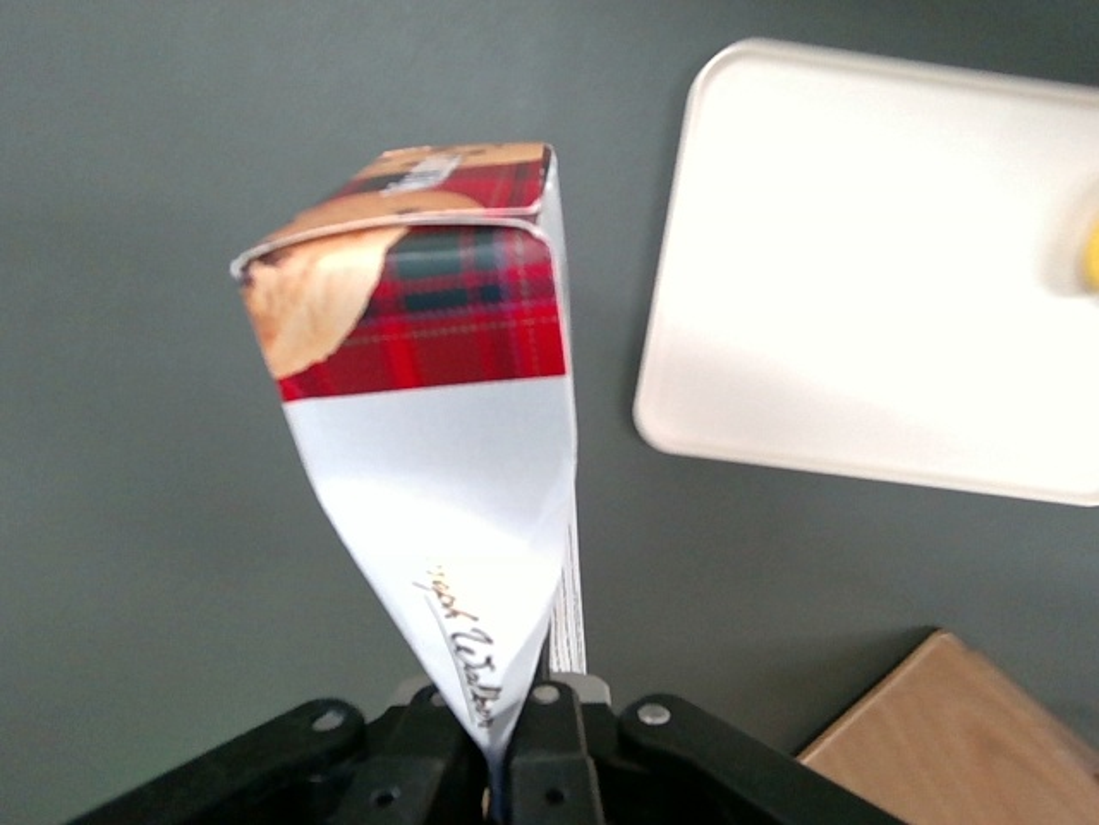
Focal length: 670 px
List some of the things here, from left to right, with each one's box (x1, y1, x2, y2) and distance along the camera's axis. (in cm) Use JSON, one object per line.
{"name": "white tray", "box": [635, 41, 1099, 505], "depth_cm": 45.2}
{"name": "wooden block", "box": [800, 631, 1099, 825], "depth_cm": 47.4}

